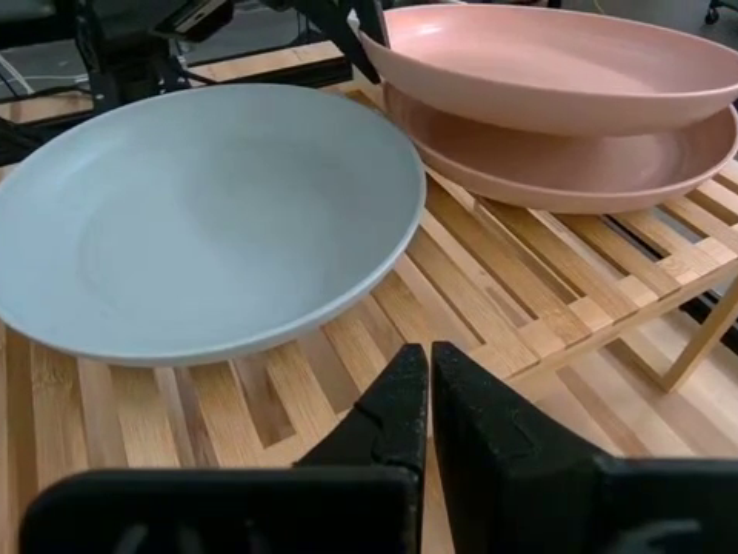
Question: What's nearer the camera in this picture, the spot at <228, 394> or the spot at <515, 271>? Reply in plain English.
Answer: The spot at <228, 394> is nearer the lens.

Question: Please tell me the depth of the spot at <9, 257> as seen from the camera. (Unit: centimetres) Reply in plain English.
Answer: Around 20 cm.

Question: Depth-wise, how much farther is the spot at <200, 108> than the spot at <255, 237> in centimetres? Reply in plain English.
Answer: It's 4 cm farther away.

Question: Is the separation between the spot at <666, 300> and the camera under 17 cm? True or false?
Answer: False.

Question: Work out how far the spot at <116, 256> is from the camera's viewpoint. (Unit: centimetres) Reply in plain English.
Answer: Depth: 23 cm.

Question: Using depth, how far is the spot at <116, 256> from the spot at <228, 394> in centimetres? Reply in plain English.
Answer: Close to 9 cm.

